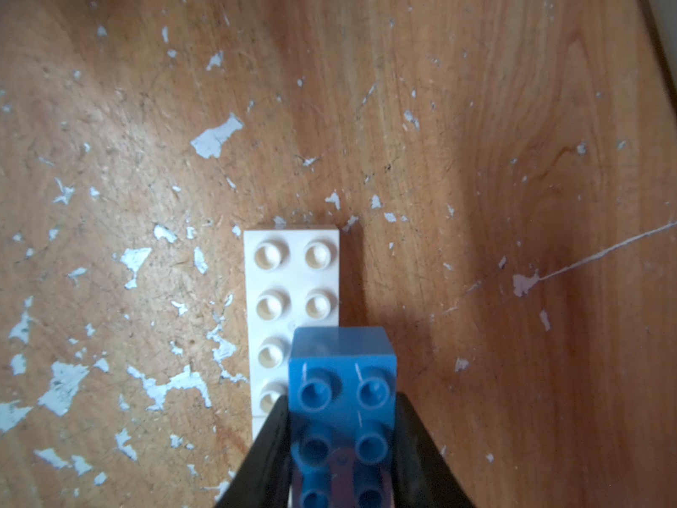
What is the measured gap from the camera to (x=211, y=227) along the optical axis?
0.116m

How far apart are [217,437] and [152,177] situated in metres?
0.108

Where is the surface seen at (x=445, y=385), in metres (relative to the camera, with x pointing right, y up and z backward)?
(0.052, -0.059, -0.137)

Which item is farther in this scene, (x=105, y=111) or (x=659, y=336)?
(x=659, y=336)

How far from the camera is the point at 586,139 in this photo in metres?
0.124

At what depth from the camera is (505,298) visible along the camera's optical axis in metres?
0.133

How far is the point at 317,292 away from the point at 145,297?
0.241 ft

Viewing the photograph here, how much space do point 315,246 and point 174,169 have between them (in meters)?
0.063

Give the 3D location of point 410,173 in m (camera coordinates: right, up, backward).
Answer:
(0.030, 0.032, -0.120)

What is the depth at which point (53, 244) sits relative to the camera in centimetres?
11.2

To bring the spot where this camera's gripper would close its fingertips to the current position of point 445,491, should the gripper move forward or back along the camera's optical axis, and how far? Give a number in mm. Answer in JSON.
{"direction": "back", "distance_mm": 37}

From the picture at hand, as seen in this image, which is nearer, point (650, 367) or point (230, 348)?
point (230, 348)

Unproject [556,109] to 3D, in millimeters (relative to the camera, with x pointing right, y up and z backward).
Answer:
(95, 58, -121)

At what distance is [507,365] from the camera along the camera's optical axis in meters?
0.138

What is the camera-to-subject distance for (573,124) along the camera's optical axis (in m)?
0.122

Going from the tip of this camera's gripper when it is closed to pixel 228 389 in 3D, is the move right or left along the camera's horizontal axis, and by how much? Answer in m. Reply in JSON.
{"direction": "left", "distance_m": 0.051}

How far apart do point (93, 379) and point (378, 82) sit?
6.45 inches

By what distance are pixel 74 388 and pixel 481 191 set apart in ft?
0.622

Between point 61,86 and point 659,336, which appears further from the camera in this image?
point 659,336

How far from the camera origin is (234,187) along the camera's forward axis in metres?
0.114

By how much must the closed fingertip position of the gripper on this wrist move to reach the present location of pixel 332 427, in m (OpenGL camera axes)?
(-0.004, 0.001, 0.011)

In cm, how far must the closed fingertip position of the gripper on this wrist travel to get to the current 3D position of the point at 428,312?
5.7

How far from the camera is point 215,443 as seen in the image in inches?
5.14

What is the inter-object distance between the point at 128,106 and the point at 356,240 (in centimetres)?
9.9

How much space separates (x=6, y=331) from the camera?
0.115 meters
